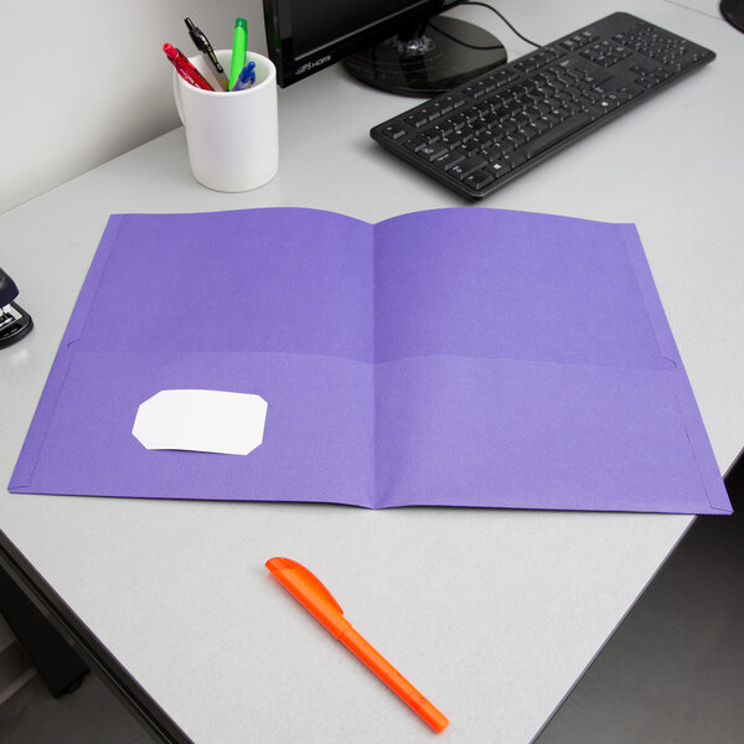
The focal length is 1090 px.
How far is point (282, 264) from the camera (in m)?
0.892
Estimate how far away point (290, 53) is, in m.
0.962
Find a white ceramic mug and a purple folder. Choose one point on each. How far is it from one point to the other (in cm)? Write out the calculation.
White ceramic mug: at (231, 127), depth ~ 91.5 cm
Purple folder: at (382, 362), depth ~ 83.6 cm
Difference in the image plane ~ 23.4 cm
Depth difference = 91.5 - 83.6 = 7.9 cm
Straight-line distance = sqrt(difference in the image plane**2 + depth difference**2) = sqrt(23.4**2 + 7.9**2) = 24.7 cm
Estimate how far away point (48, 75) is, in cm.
93.4
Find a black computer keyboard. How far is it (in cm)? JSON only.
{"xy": [538, 104], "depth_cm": 105.4}
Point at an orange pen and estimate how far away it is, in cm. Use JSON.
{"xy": [350, 635], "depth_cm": 70.5}
